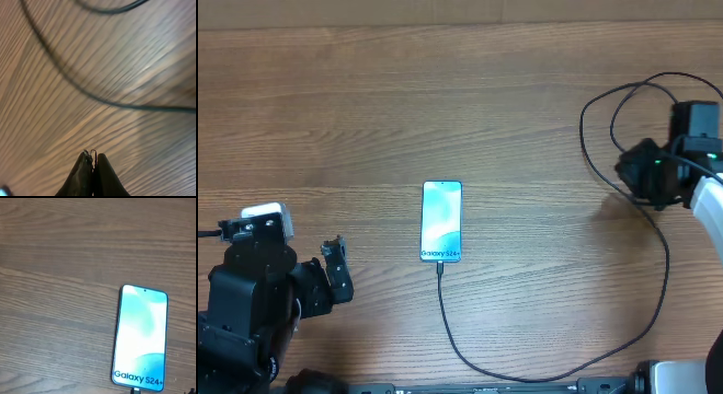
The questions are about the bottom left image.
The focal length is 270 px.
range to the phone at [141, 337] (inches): 16.9
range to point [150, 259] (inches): 19.6
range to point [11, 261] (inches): 16.6
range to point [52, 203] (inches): 19.2
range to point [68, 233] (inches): 18.6
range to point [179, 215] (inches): 21.7
